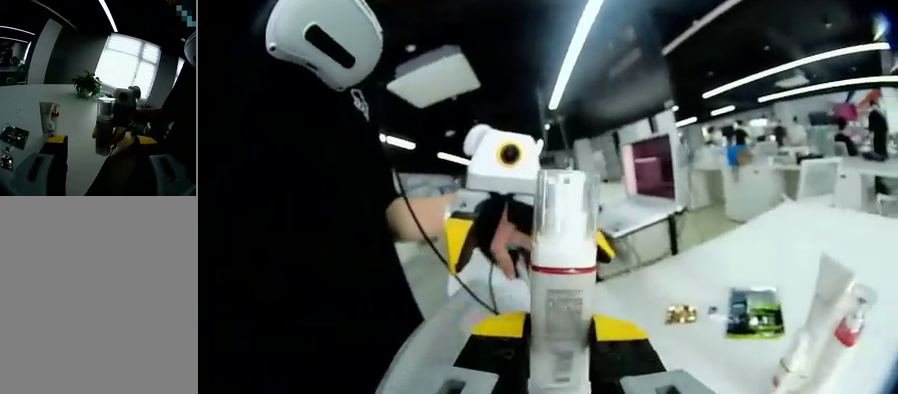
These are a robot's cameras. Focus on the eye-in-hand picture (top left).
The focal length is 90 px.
Question: how far apart the red collar located at x=54, y=116 and the spot at x=125, y=103
(Unit: inches)
Answer: 11.7 in

Question: Tell me the distance from the viewpoint to the red collar located at x=54, y=116. (Unit: inches)
Answer: 13.5 in

Question: Tell me: the spot at x=125, y=103 or the potted plant located at x=86, y=83, which is nearer the camera?
Answer: The spot at x=125, y=103

Question: How far does the white tube located at x=46, y=117 sit from the potted plant located at x=86, y=83, in inches?
Answer: 33.5 in

Question: Tell me the depth offset from the white tube located at x=46, y=117 to the spot at x=78, y=44. (Unit: inches)
Answer: 95.1 in

Question: Tell me how far into the scene the spot at x=98, y=65 sits, measured from the camera. (Unit: inches)
Answer: 104.9 in

